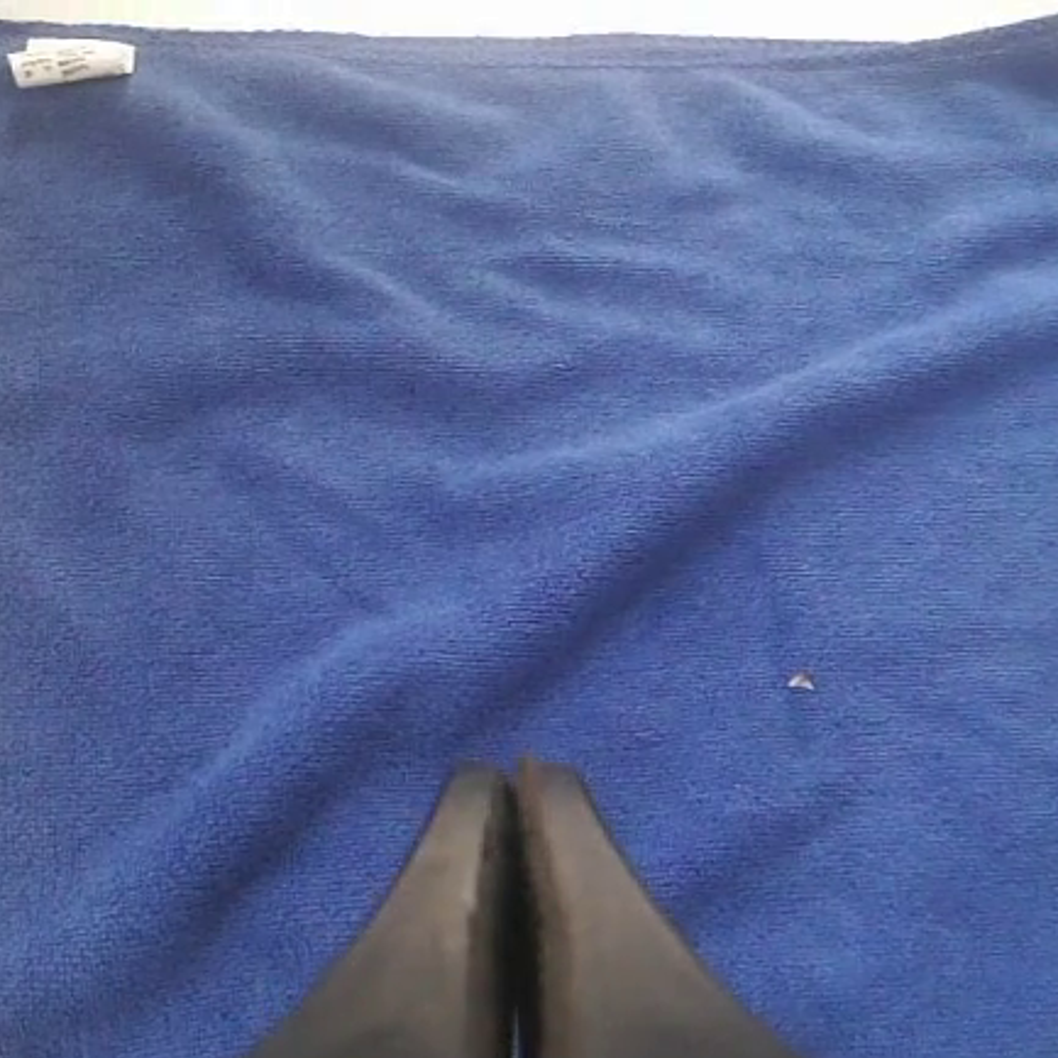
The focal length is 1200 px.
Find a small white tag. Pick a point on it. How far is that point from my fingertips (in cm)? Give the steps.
Where the fingertips would meet: at (510, 853), depth: about 12.0 cm
Small white tag: at (67, 62), depth: about 32.4 cm
Ahead = object depth - fingertip depth = 32.4 - 12.0 = 20.4 cm
Right of the fingertips: about -11.6 cm
Down from the fingertips: about -15.8 cm
Total distance = sqrt(ahead^2 + right^2 + down^2) = sqrt(20.4^2 + (-11.6)^2 + (-15.8)^2) = 28.3 cm
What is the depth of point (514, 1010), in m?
0.09
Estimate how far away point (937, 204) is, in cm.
32.0
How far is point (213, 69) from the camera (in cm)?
32.7
